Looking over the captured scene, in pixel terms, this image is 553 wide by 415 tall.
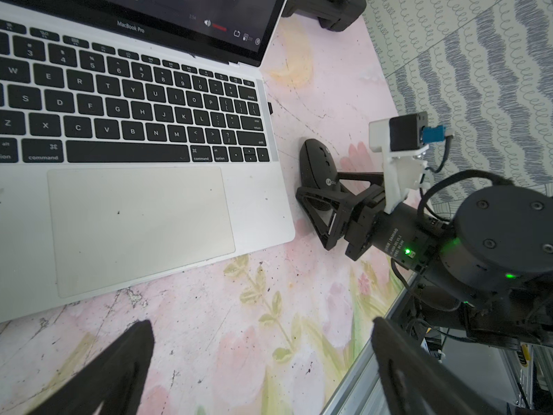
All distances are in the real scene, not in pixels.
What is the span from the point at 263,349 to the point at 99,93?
0.270 meters

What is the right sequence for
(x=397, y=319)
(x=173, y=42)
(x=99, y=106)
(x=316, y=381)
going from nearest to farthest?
(x=99, y=106) < (x=173, y=42) < (x=316, y=381) < (x=397, y=319)

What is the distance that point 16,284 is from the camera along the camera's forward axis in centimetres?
13.6

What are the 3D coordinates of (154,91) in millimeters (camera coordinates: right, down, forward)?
(-116, -103, 212)

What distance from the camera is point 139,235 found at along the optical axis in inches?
7.24

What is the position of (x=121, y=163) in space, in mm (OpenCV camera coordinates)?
(-129, -35, 184)

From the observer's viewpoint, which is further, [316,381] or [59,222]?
[316,381]

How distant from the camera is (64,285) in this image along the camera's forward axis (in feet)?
0.492

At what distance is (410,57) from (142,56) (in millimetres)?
643

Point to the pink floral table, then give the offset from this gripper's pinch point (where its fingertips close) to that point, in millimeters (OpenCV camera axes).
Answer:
(222, 341), offset (-45, 69, 123)

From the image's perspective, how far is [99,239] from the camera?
0.167m

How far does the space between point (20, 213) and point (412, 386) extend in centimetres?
22.9

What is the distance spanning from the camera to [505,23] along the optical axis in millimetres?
478

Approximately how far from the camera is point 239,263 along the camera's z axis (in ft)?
0.801

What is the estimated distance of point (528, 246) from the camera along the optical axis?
0.158 meters

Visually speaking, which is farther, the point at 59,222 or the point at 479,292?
the point at 479,292

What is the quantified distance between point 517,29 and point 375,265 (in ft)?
1.685

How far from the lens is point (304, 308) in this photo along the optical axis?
0.288 m
